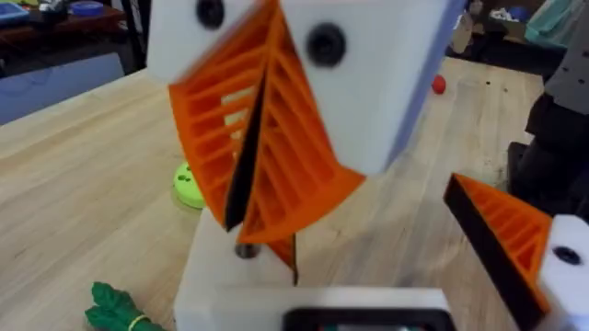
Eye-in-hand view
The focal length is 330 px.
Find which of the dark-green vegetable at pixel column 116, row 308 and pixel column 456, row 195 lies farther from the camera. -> the dark-green vegetable at pixel column 116, row 308
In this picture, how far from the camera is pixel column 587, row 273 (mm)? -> 149 millimeters
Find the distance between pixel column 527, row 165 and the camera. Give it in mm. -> 422 millimeters
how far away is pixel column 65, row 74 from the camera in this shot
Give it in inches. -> 53.8 inches
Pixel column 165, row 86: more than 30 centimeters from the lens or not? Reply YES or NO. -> YES
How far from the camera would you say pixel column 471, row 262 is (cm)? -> 35.3 centimeters
